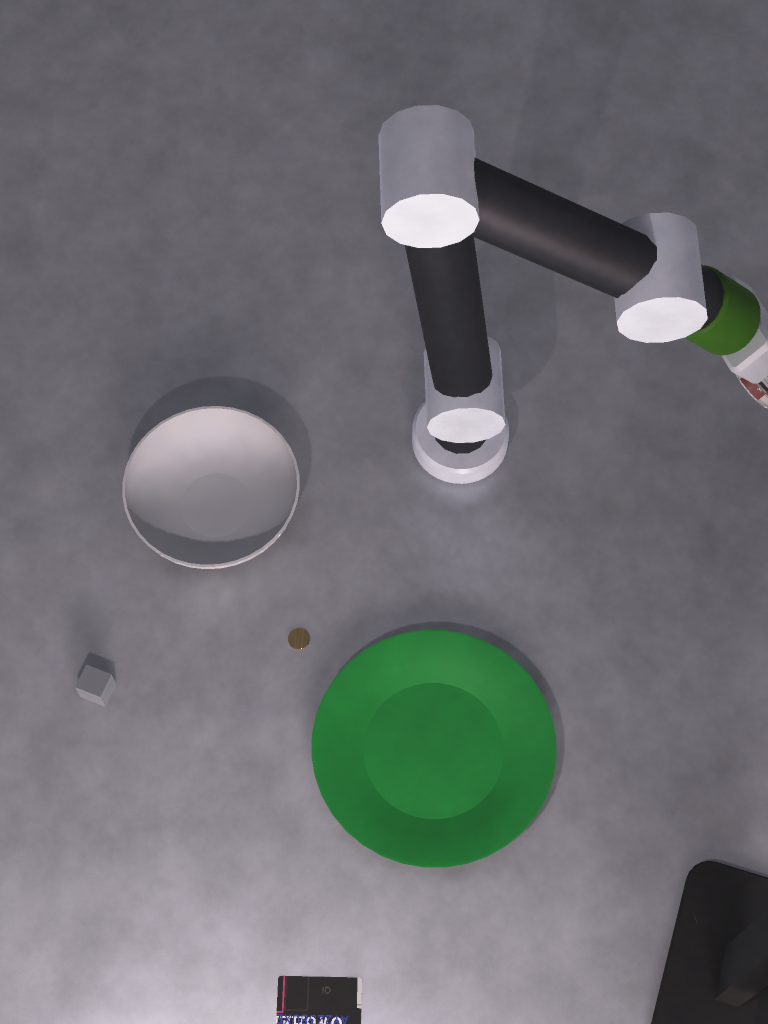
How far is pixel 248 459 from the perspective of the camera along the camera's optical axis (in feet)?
6.411

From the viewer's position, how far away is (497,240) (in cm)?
151.2

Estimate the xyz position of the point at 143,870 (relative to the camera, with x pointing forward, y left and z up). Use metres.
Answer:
(1.776, 0.253, -0.377)

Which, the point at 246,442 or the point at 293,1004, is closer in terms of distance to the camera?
the point at 293,1004

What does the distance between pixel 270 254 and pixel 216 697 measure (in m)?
0.570

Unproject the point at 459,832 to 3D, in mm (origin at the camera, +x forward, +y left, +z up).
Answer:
(1781, -80, -338)

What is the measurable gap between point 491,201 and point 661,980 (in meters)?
0.811

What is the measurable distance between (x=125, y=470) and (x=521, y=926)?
660 mm

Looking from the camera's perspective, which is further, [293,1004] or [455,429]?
[455,429]

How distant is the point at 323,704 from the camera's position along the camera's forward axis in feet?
5.989

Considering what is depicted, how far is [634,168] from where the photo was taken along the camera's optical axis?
213.0cm

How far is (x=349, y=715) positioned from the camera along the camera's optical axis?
6.009 ft

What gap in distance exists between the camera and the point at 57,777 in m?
1.816

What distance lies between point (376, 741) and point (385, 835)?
0.106 m

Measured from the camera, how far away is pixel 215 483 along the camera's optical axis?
1.952 meters

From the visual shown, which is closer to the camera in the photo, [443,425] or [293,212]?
[443,425]

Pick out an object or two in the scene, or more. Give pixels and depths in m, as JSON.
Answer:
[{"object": "coin", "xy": [299, 638], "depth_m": 1.877}, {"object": "plate", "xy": [433, 748], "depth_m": 1.824}]

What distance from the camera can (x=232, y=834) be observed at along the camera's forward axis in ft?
5.875
